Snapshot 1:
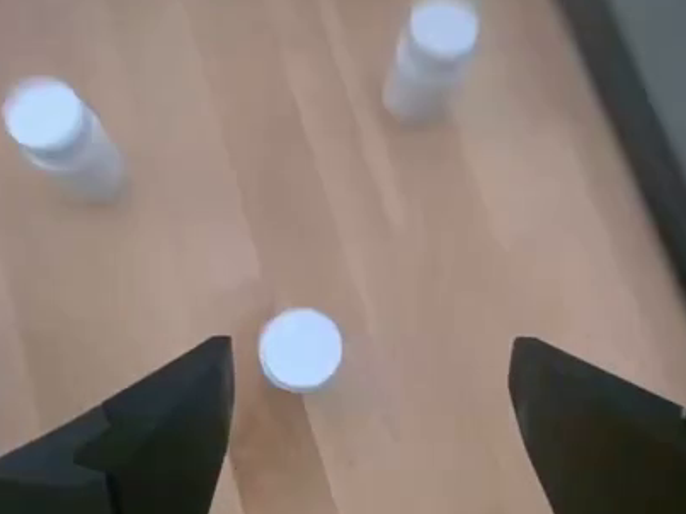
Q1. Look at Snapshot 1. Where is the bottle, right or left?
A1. left

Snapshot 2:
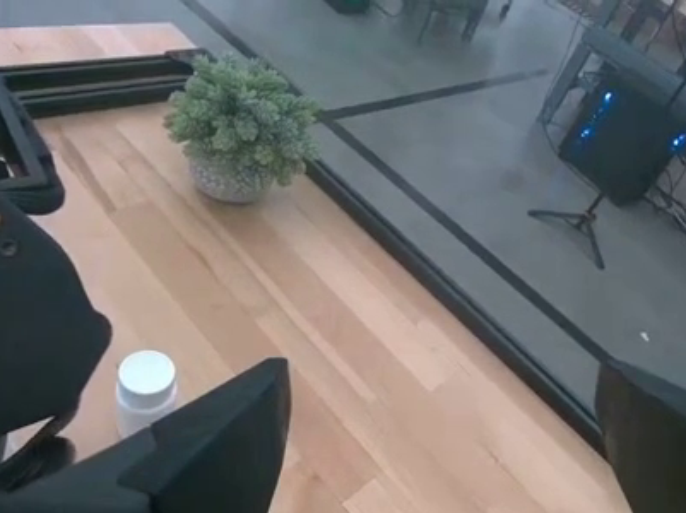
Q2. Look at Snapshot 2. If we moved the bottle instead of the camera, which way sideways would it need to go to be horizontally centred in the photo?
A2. right

